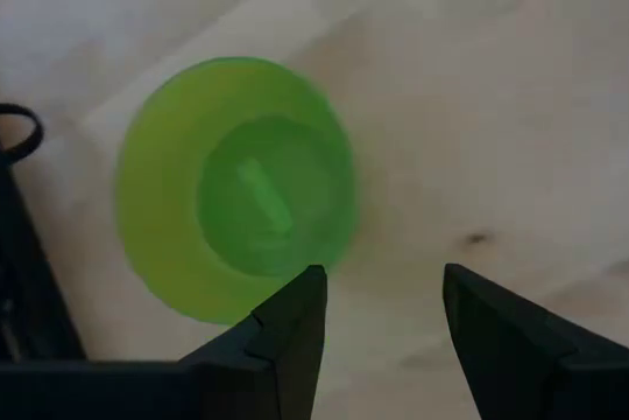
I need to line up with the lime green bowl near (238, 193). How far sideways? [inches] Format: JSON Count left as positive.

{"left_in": 2.9}

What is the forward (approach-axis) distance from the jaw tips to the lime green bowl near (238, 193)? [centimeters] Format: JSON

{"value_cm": 10.7}

